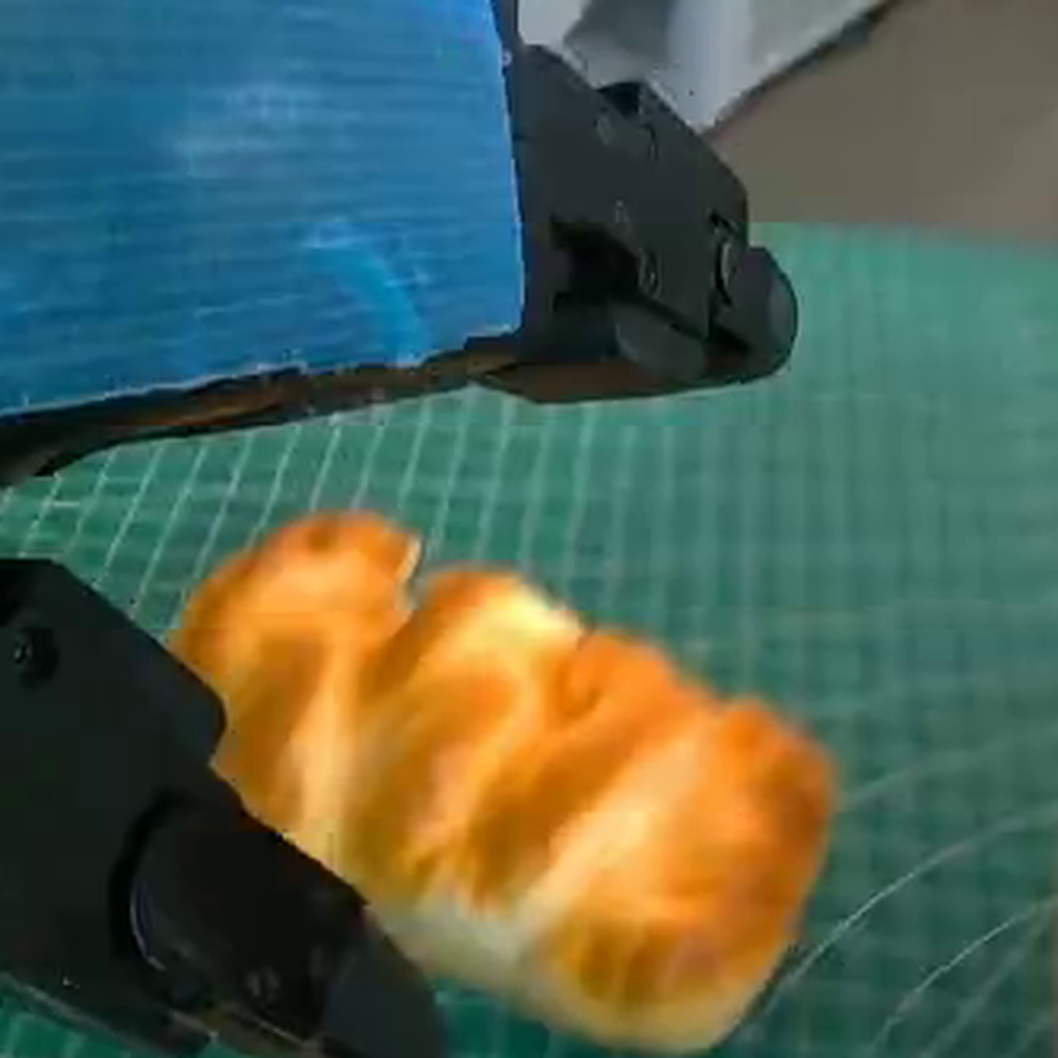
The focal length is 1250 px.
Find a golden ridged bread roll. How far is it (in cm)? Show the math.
Location: (522, 783)
Edge pixels: (179, 627), (796, 935)
Size in the image = √((796 - 179)² + (935 - 627)²) = 690 px
Physical size ≈ 11.1 cm
Distance from the camera = focal length · physical size / size in the image = 1250 · 11.1 / 690 = 20.1 cm
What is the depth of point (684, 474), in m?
0.289
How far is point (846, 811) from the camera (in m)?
0.231
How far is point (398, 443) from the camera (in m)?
0.293
